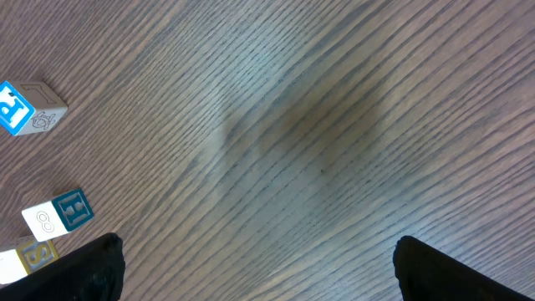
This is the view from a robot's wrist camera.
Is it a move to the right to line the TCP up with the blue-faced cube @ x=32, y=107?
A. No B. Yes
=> A.
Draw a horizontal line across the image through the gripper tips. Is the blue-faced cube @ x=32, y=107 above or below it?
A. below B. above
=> B.
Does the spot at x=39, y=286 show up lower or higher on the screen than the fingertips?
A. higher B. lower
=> B.
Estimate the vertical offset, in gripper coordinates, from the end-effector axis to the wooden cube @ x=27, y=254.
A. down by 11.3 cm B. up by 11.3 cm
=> A.
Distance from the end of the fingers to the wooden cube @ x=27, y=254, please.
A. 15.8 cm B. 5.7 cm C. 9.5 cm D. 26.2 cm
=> D.
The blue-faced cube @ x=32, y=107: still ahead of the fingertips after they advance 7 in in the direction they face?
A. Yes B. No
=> B.
